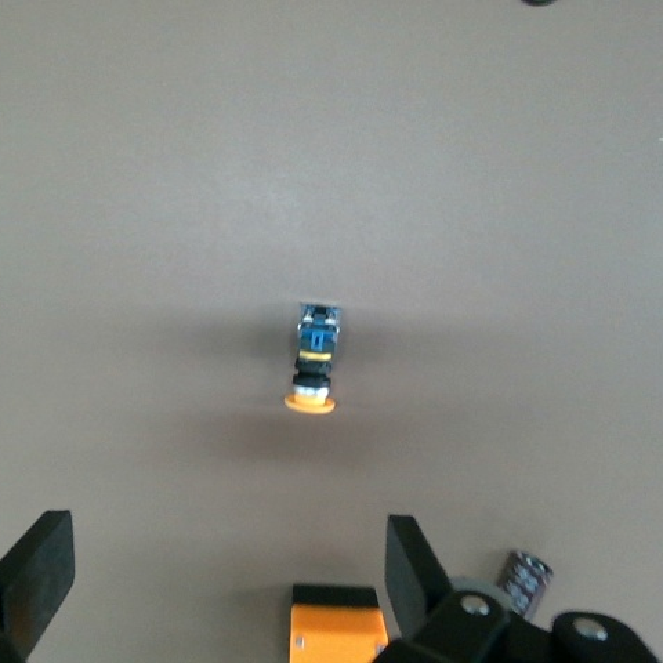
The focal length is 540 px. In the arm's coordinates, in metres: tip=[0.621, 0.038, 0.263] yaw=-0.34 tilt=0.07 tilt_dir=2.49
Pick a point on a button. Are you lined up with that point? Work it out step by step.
Button: pixel (312, 359)
Going straight down, the gripper lands at: (274, 376)
Error right in the image ~ 0.030 m
Error up in the image ~ 0.019 m
Image right, in the arm's axes = (cos(yaw), sin(yaw)) = (cos(-0.34), sin(-0.34)) = (0.943, -0.333)
Image up, in the arm's axes = (-sin(yaw), cos(yaw)) = (0.333, 0.943)
Move = error right * image right + error up * image up = 0.030 * (0.943, -0.333) + 0.019 * (0.333, 0.943) = (0.035, 0.008) m
Target = tip + move = (0.621, 0.038) + (0.035, 0.008) = (0.656, 0.046) m
Distance to move = sqrt(0.035**2 + 0.008**2) = 0.036 m
Lined up (within 0.02 m)? 0.036 >= 0.02, so no
